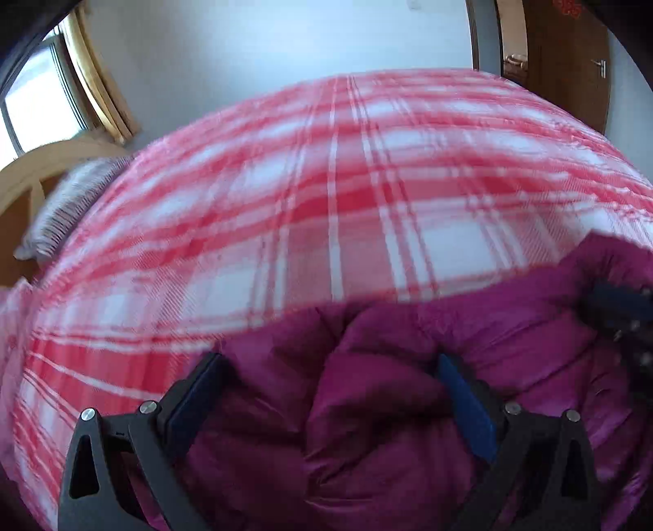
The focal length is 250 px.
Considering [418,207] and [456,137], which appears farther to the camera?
[456,137]

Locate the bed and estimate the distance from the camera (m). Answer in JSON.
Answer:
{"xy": [326, 183], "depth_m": 0.217}

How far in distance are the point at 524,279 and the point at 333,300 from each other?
0.118 m

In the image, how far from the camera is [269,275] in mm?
171

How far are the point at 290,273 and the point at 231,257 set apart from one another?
0.061 metres

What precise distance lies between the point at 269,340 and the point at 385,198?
139 mm

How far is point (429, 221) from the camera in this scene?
163 mm

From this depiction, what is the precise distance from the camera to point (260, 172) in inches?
10.55

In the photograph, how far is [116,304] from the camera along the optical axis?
0.644 ft

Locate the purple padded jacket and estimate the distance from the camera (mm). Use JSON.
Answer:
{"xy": [408, 408], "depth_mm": 92}

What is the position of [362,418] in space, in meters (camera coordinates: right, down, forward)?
(0.014, 0.058, 0.094)

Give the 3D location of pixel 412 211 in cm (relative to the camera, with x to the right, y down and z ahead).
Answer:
(6.1, -5.0, 17.2)

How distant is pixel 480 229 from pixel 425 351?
0.102 m

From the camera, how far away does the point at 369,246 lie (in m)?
0.163

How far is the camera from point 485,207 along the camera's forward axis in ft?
0.525

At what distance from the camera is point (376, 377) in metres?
0.094

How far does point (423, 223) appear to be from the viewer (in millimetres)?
163

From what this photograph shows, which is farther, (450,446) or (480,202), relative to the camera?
(480,202)

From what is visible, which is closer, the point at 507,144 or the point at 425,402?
the point at 425,402
